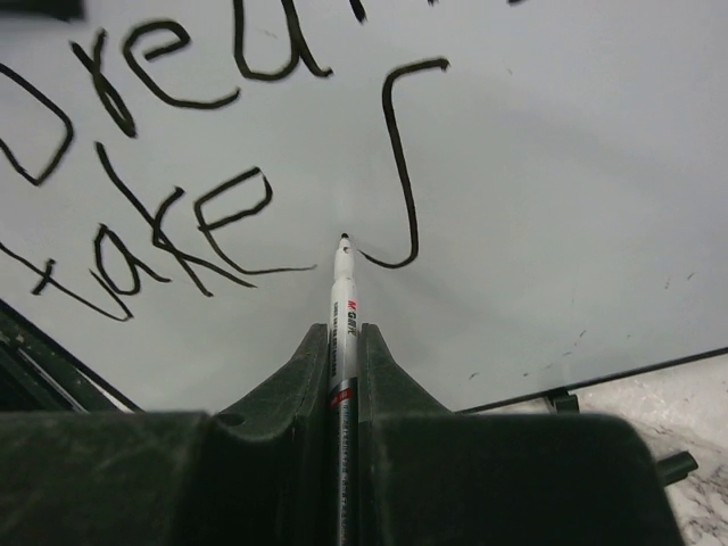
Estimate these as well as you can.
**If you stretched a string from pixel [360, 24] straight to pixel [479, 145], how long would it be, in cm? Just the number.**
6.0

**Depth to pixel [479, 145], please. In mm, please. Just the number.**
166

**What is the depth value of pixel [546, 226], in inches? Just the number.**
7.6

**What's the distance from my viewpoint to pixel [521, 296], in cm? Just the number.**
21.9

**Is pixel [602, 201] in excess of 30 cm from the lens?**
no

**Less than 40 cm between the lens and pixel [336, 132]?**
yes

